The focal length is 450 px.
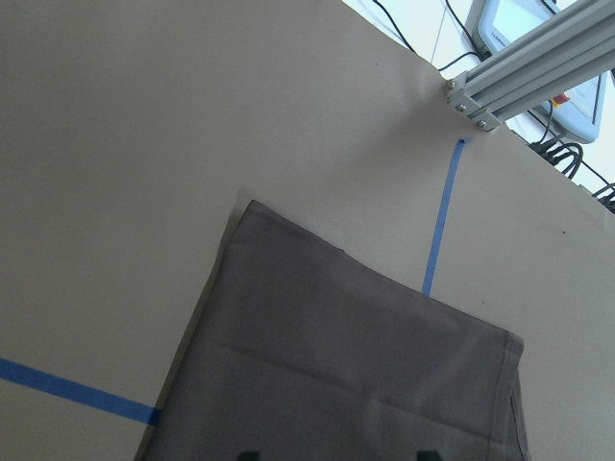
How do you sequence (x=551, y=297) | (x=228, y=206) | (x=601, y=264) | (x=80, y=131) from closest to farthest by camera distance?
(x=80, y=131), (x=228, y=206), (x=551, y=297), (x=601, y=264)

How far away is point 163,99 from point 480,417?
1.283ft

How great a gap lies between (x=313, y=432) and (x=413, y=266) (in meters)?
0.172

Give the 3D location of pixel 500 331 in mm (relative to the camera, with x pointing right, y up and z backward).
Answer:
(195, -100, -454)

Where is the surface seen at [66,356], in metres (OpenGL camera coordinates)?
(-0.145, -0.075, -0.269)

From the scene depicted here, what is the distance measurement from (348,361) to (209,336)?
117 millimetres

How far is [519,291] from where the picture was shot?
0.482 m

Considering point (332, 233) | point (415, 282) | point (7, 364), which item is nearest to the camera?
point (7, 364)

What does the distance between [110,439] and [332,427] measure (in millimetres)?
157

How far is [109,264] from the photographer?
0.291m

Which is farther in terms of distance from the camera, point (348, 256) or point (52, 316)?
point (348, 256)

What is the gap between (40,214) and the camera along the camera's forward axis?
279 millimetres

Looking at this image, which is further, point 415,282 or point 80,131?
point 415,282

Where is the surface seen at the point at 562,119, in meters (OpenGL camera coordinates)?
(0.419, 0.187, -0.733)

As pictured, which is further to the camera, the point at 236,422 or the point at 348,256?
the point at 348,256

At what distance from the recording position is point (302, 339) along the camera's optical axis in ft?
1.132

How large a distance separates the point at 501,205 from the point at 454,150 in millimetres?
85

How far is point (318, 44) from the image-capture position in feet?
1.371

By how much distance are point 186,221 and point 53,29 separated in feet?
0.522

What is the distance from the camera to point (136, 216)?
30.6cm

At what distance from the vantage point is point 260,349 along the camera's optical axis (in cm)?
32.7

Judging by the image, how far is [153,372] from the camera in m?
0.290

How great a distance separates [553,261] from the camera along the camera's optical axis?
1.719 feet
